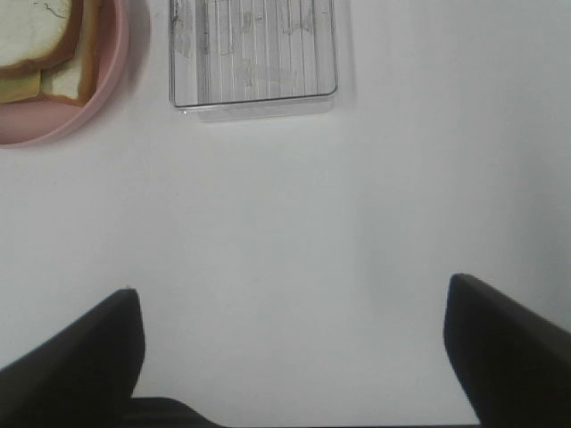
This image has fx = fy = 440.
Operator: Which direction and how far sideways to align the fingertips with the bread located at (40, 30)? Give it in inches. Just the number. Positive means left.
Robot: 7.5
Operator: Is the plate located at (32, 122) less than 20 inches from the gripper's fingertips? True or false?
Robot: True
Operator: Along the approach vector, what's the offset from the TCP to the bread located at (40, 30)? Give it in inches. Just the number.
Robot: 11.3
